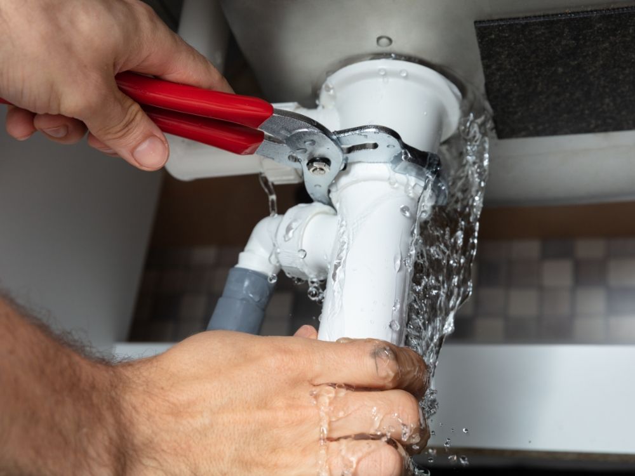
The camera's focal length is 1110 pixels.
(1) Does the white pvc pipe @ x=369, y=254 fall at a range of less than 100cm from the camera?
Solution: yes
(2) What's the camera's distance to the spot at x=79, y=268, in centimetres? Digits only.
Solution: 78.9
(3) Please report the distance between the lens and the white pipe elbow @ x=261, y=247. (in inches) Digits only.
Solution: 25.6
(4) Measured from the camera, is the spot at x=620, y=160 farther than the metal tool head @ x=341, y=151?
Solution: yes
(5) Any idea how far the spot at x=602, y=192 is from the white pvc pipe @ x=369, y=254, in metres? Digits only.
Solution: 0.245
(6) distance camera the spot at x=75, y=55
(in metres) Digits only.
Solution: 0.545
